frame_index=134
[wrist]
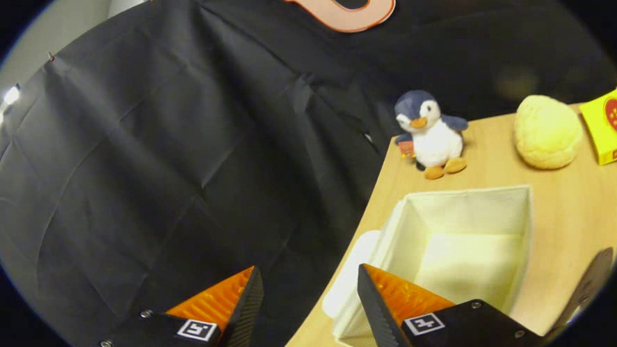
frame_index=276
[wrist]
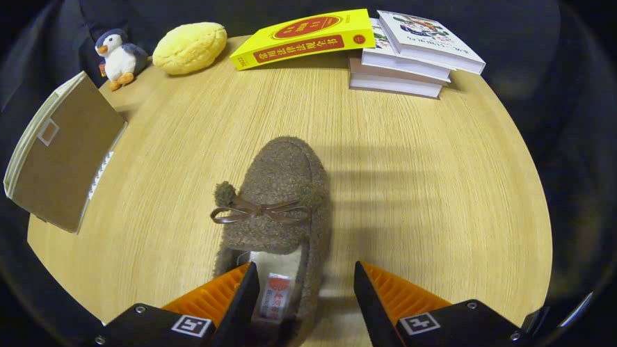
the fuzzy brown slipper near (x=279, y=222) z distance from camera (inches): 6.2
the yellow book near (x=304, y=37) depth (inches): 12.0
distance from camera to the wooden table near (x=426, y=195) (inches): 9.1
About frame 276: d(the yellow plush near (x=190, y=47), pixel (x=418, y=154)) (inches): 17.9
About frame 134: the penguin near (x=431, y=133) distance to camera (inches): 17.2
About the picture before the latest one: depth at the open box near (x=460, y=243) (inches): 12.5
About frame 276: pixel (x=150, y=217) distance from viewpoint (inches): 9.5
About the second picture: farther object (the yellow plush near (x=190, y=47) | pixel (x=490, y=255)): yellow plush near (x=190, y=47)
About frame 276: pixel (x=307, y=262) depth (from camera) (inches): 5.9
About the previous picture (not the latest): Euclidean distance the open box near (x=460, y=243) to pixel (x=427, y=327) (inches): 13.7
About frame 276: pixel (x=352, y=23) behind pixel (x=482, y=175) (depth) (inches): 2.3
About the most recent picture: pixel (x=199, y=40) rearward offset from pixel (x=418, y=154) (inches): 3.0
